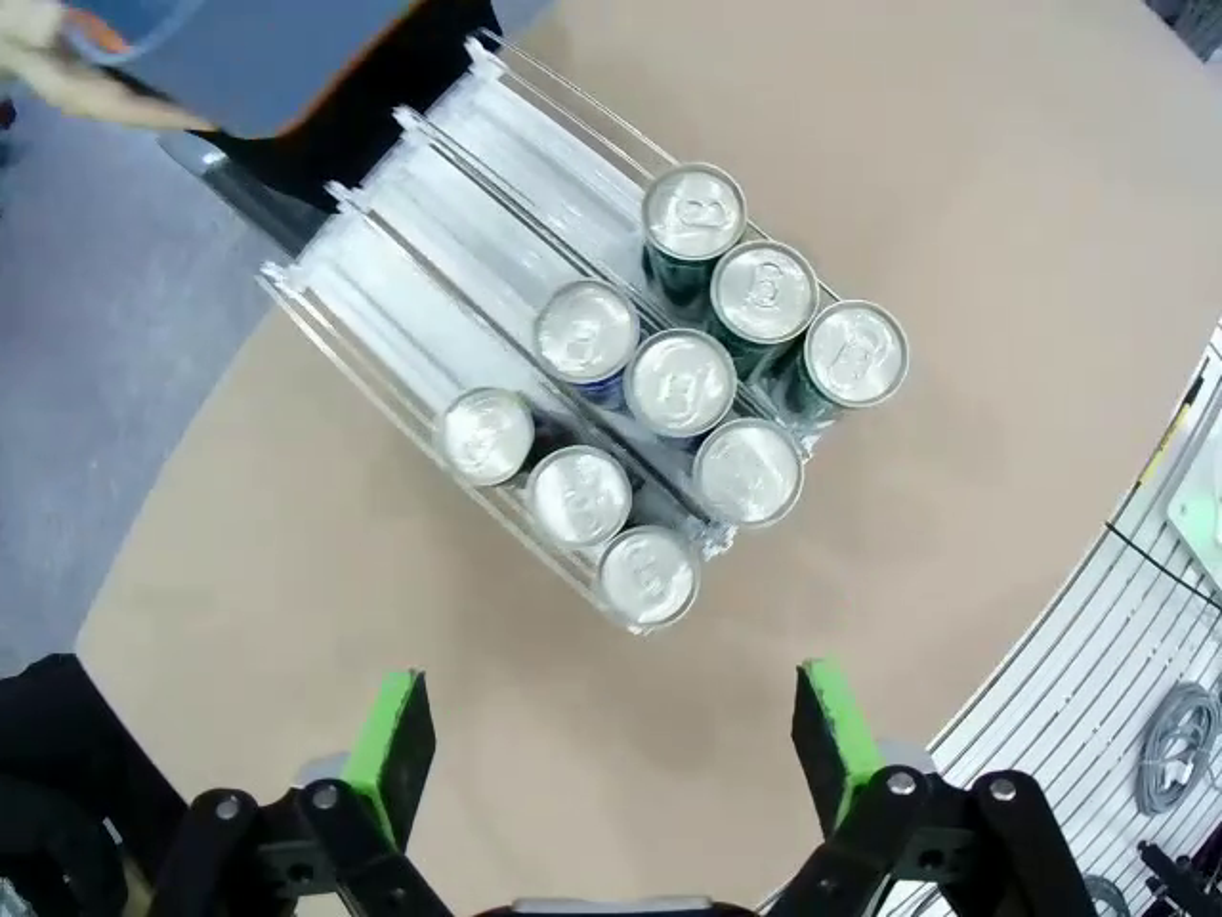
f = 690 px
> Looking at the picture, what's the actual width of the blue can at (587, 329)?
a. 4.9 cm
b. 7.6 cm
a
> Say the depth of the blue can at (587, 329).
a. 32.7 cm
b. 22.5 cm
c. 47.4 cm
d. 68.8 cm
a
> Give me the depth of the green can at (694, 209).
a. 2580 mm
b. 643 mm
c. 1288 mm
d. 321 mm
d
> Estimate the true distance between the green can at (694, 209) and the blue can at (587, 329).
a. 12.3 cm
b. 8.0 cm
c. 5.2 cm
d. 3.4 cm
b
